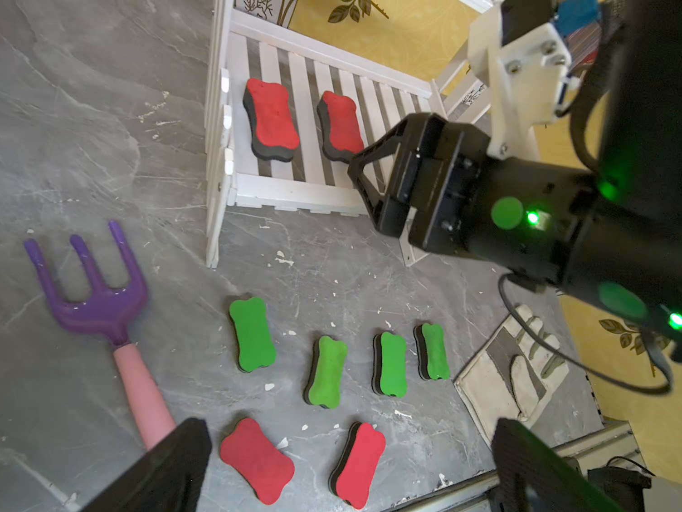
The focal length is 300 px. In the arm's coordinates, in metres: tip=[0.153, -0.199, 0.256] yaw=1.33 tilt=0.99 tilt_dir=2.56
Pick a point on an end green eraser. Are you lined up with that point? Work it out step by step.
End green eraser: at (427, 332)
Where the gripper would land if it went straight down: (233, 425)
Error right in the image ≈ 0.243 m
Error up in the image ≈ 0.107 m
Image right, in the arm's axes = (cos(yaw), sin(yaw)) = (cos(1.33), sin(1.33)) = (0.238, 0.971)
Image up, in the arm's axes = (-sin(yaw), cos(yaw)) = (-0.971, 0.238)
Move = error right * image right + error up * image up = 0.243 * (0.238, 0.971) + 0.107 * (-0.971, 0.238) = (-0.046, 0.261) m
New position = tip + move = (0.153, -0.199) + (-0.046, 0.261) = (0.107, 0.062) m
Distance to move = sqrt((-0.046)^2 + 0.261^2) = 0.265 m
Lined up (within 0.02 m)? 0.265 >= 0.02, so no
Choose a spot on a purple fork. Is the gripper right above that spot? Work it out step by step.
Purple fork: at (104, 314)
Where the gripper would land if it went straight down: (233, 425)
Error right in the image ≈ -0.127 m
Error up in the image ≈ 0.087 m
Image right, in the arm's axes = (cos(yaw), sin(yaw)) = (cos(1.33), sin(1.33)) = (0.238, 0.971)
Image up, in the arm's axes = (-sin(yaw), cos(yaw)) = (-0.971, 0.238)
Move = error right * image right + error up * image up = -0.127 * (0.238, 0.971) + 0.087 * (-0.971, 0.238) = (-0.115, -0.103) m
New position = tip + move = (0.153, -0.199) + (-0.115, -0.103) = (0.038, -0.302) m
Distance to move = sqrt((-0.115)^2 + (-0.103)^2) = 0.154 m
Lined up (within 0.02 m)? 0.154 >= 0.02, so no
